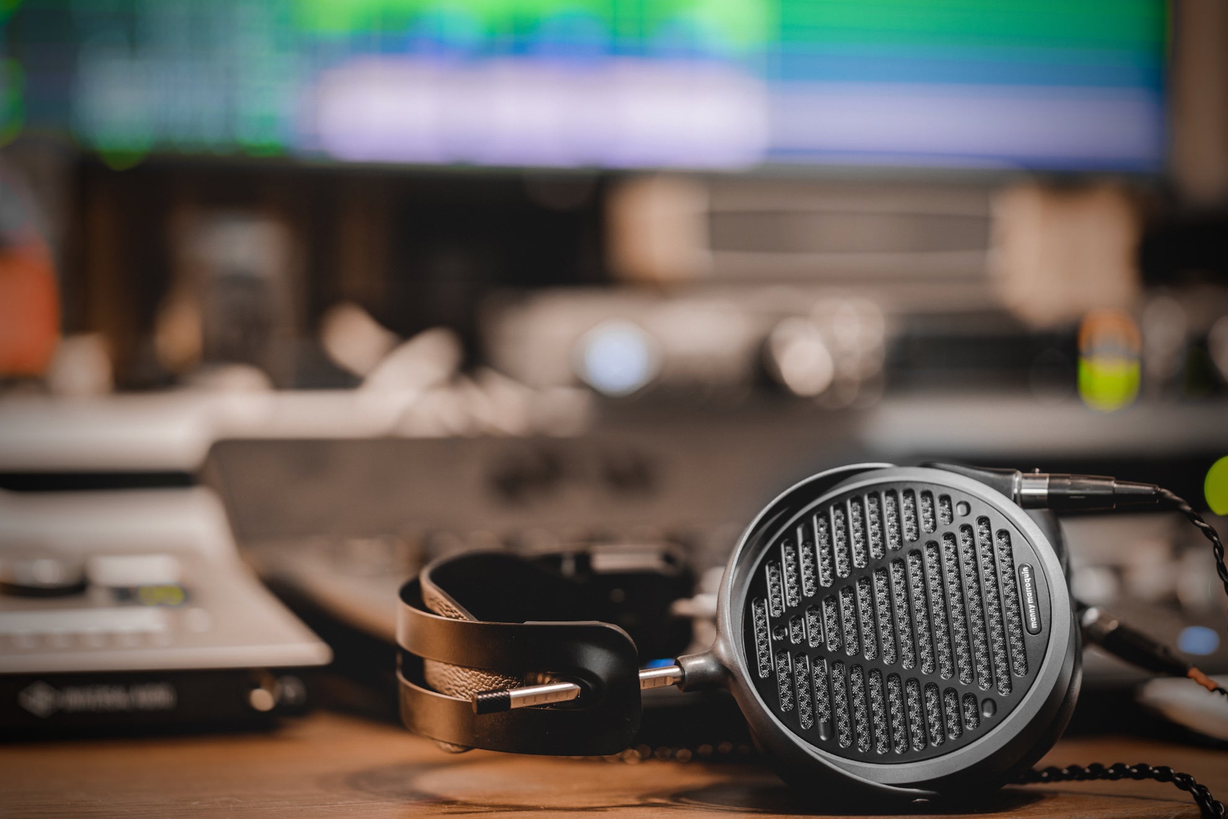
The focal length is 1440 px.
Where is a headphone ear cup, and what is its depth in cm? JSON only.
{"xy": [900, 635], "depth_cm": 41.1}
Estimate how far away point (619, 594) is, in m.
0.499
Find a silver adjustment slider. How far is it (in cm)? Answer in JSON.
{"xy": [561, 690], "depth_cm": 40.5}
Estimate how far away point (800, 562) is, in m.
0.424
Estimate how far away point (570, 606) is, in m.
0.485
